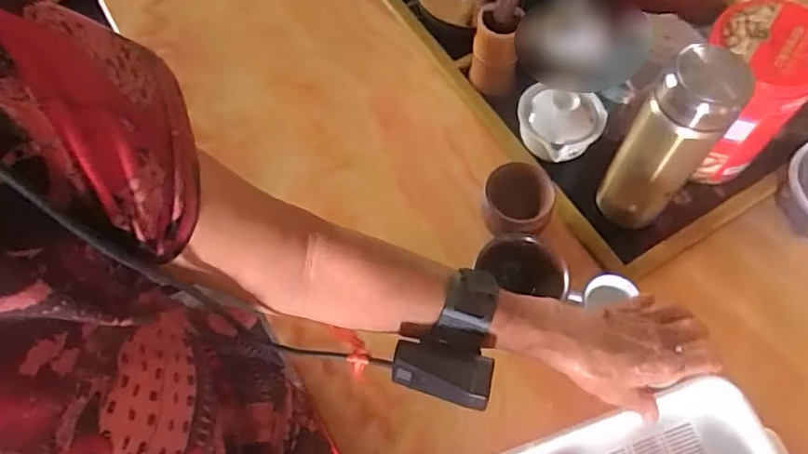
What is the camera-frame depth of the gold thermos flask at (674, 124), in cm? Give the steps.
Edge pixels: (731, 52), (607, 219)
Physical span across the line of sight ≈ 19.1 cm
Span in pixels = √((731 - 607)² + (219 - 52)²) = 208 px
Focal length ≈ 590 px
Depth = focal length × physical span / span in pixels = 590 × 19.1 / 208 = 54.2 cm
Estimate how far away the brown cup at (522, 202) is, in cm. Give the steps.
Edge pixels: (516, 161), (516, 234)
Physical span across the line of sight ≈ 7.3 cm
Span in pixels = 234 - 161 = 73 px
Depth = focal length × physical span / span in pixels = 590 × 7.3 / 73 = 59.0 cm
